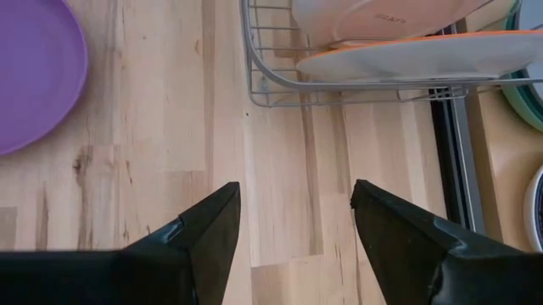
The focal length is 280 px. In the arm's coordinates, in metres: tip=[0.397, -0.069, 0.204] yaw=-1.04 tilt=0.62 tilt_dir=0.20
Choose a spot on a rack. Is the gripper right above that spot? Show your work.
Rack: at (277, 46)
Going straight down, the gripper lands at: (240, 210)
Offset right in the picture ≈ 0.040 m
Offset up in the picture ≈ 0.203 m
Picture right, in the arm's axes = (cos(yaw), sin(yaw)) = (cos(-1.04), sin(-1.04)) = (0.506, -0.862)
Picture up, in the arm's axes = (-sin(yaw), cos(yaw)) = (0.862, 0.506)
Move = offset right × picture right + offset up × picture up = 0.040 × (0.506, -0.862) + 0.203 × (0.862, 0.506) = (0.195, 0.068) m
Goal = tip + move = (0.397, -0.069) + (0.195, 0.068) = (0.592, -0.001) m
Length of the move = √(0.195² + 0.068²) = 0.207 m
Lined up (within 0.02 m)? 0.207 ≥ 0.02, so no
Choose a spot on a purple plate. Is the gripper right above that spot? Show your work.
Purple plate: at (44, 59)
Going straight down, the gripper lands at: (240, 210)
Offset right in the picture ≈ -0.205 m
Offset up in the picture ≈ 0.149 m
Picture right, in the arm's axes = (cos(yaw), sin(yaw)) = (cos(-1.04), sin(-1.04)) = (0.506, -0.862)
Picture up, in the arm's axes = (-sin(yaw), cos(yaw)) = (0.862, 0.506)
Move = offset right × picture right + offset up × picture up = -0.205 × (0.506, -0.862) + 0.149 × (0.862, 0.506) = (0.025, 0.252) m
Goal = tip + move = (0.397, -0.069) + (0.025, 0.252) = (0.422, 0.183) m
Length of the move = √(0.025² + 0.252²) = 0.253 m
Lined up (within 0.02 m)? 0.253 ≥ 0.02, so no
